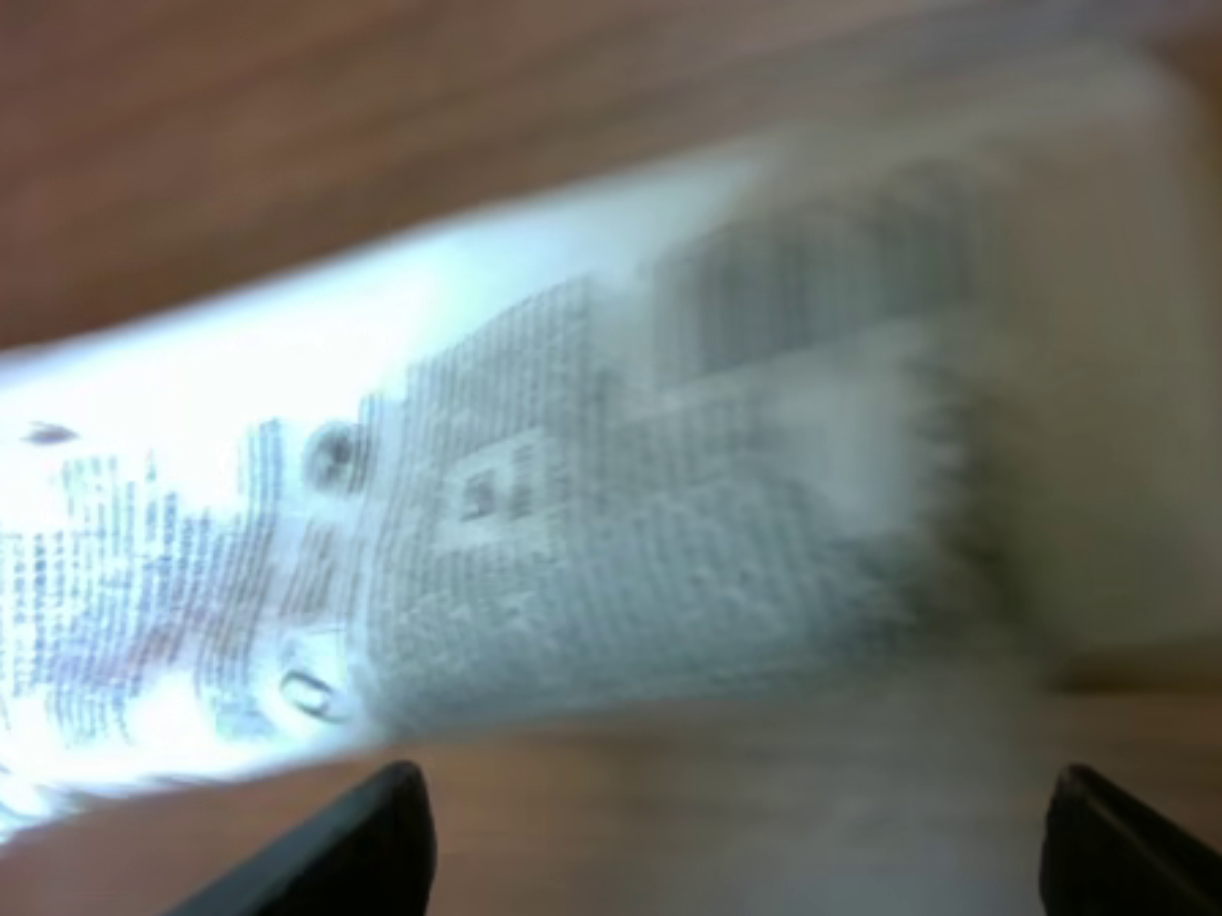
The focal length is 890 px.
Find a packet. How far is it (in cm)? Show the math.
Position in the image: (744, 414)
Opposite edges: (522, 204), (606, 703)
Apparent size = √((606 − 522)² + (703 − 204)²) = 506 px
Physical size ≈ 6.8 cm
Distance = focal length × physical size ÷ apparent size = 890 × 6.8 ÷ 506 = 12.0 cm
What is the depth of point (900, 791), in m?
0.12
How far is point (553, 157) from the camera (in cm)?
10.8
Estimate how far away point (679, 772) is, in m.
0.13
